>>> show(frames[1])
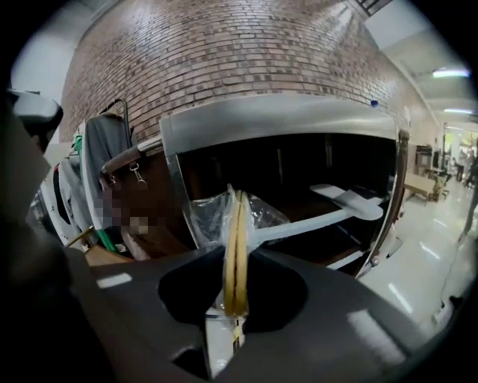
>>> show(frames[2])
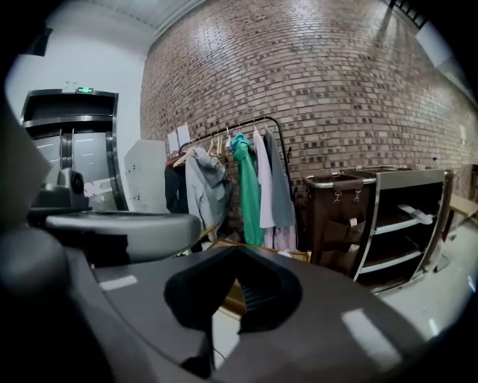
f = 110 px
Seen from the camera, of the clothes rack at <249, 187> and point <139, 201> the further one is point <139, 201>.
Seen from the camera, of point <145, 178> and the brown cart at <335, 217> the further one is point <145, 178>.
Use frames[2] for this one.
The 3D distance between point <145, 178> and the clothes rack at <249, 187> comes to 146.9 cm.
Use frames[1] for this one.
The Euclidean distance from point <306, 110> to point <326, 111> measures 5.0 cm.
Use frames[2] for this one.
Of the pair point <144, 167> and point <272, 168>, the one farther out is point <144, 167>.
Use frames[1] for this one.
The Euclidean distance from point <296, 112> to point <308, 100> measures 4.1 cm.
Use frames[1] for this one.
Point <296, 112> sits 17.3 cm from the camera.
